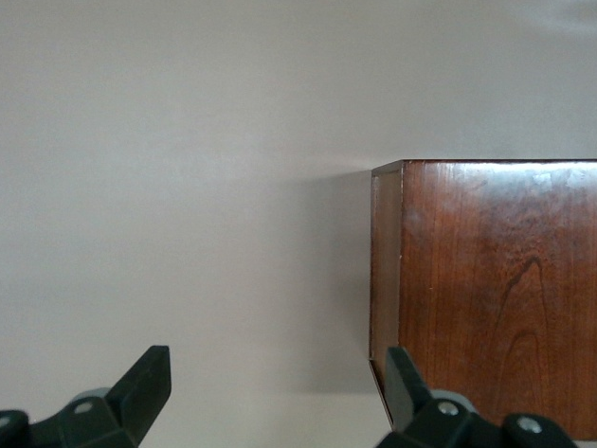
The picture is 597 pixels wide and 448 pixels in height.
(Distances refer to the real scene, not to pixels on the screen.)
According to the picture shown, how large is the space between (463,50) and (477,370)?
0.50 m

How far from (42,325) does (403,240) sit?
66.6 cm

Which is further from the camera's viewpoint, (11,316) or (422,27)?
(11,316)

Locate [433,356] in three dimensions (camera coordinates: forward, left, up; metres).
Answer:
(0.439, -0.163, -0.160)

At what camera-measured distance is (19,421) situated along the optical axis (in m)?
0.10

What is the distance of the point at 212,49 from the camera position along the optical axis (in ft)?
2.04

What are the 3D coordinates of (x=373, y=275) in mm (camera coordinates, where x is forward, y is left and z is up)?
(611, -126, -85)

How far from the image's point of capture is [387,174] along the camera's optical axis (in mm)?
508

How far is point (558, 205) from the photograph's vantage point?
16.49 inches

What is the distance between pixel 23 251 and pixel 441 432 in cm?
78.1

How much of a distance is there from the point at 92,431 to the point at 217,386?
630mm

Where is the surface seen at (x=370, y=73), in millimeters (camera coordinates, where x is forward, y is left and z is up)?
(617, -121, 254)

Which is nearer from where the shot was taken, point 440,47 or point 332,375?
point 440,47

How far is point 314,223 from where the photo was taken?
2.108 feet

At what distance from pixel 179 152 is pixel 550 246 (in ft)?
1.86

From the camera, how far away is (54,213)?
25.80 inches

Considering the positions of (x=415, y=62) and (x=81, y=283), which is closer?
(x=415, y=62)

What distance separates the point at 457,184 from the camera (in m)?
0.42

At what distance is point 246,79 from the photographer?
2.051 ft

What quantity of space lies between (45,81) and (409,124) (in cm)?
63.2

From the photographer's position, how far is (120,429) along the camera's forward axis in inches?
4.22
